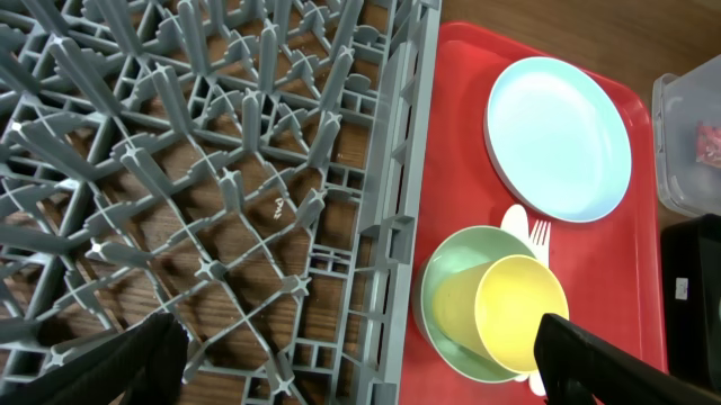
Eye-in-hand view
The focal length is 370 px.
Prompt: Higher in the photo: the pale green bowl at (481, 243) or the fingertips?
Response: The pale green bowl at (481, 243)

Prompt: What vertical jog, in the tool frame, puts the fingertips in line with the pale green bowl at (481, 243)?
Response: 94 mm down

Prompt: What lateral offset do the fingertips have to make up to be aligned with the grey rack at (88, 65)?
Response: 165 mm left

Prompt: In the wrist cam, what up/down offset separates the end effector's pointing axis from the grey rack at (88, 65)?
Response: 51 mm up

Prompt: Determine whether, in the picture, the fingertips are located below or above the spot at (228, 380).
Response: Above

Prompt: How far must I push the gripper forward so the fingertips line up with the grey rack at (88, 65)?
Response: About 163 mm

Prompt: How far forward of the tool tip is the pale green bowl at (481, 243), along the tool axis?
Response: About 192 mm

